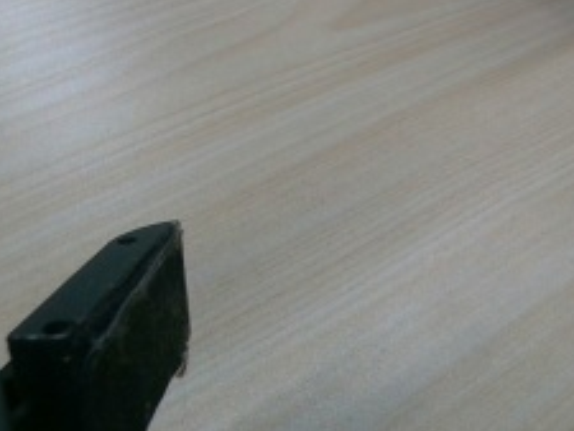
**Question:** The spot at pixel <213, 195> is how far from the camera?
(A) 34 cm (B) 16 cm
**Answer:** B

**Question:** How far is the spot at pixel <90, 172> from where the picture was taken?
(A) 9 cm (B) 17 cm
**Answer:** B

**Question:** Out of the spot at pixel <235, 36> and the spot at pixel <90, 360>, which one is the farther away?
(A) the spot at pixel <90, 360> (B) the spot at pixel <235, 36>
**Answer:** B

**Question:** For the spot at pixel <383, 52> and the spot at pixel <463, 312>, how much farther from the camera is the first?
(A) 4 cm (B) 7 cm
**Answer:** B

